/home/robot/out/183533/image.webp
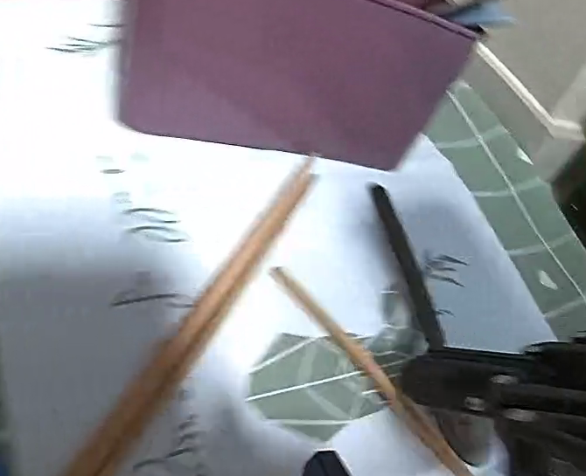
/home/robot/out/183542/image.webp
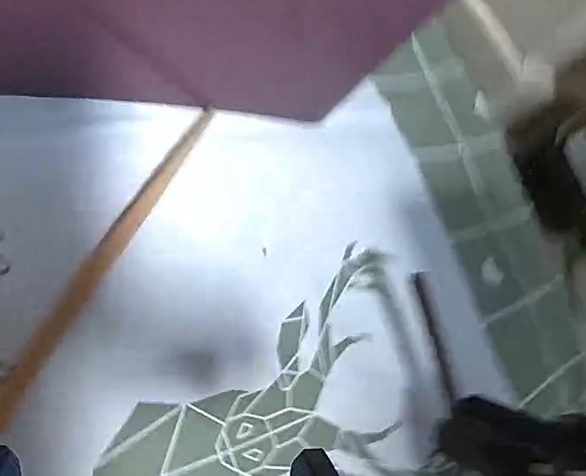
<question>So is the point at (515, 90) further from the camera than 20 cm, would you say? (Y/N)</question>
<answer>Y</answer>
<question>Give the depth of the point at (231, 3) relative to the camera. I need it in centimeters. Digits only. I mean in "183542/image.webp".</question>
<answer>16.8</answer>
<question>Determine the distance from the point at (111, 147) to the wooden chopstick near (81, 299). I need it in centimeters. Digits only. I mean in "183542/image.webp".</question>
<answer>6.1</answer>
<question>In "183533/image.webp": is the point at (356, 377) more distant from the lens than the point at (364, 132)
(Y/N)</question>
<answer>N</answer>
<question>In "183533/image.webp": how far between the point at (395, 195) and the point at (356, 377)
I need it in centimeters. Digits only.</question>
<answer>13.4</answer>
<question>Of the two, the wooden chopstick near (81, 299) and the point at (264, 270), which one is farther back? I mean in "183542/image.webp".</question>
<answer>point at (264, 270)</answer>
